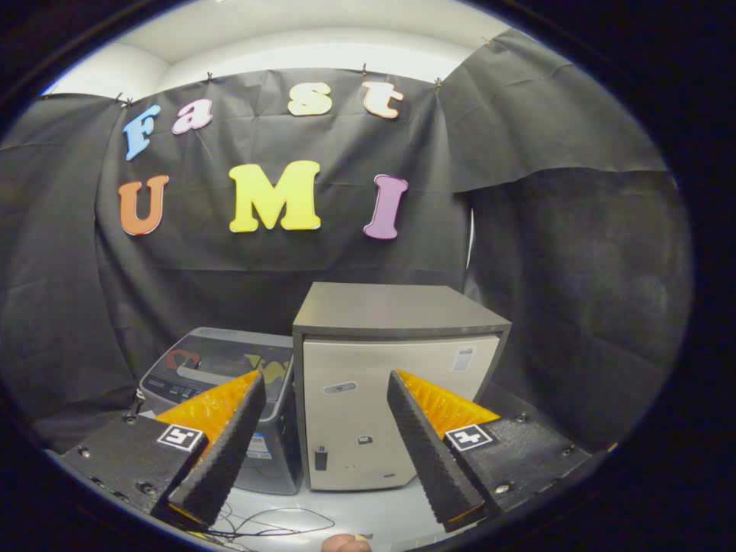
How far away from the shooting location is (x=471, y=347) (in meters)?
0.414

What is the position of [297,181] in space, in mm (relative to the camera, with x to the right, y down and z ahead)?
(-254, -416, 848)

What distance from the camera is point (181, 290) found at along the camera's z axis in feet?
2.889

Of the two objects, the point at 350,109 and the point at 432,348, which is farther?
the point at 350,109

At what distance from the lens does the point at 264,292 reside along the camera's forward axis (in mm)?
954

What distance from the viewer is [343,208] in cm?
91.2

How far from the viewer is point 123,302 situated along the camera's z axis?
2.586 feet

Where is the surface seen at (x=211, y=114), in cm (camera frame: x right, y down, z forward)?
(-66.4, -86.8, 70.5)

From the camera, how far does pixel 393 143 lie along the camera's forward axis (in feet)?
2.918

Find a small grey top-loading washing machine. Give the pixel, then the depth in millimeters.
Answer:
(216, 368), 567 millimeters

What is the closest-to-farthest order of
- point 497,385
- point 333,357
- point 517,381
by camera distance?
point 333,357 < point 517,381 < point 497,385

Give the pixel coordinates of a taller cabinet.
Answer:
(365, 394)

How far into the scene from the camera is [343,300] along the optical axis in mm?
508

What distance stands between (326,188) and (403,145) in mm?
402

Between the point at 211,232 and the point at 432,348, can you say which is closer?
the point at 432,348

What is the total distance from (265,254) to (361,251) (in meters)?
0.381

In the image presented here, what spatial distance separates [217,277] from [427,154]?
3.518 feet

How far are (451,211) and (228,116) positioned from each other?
108.0 centimetres

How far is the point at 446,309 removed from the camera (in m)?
0.482
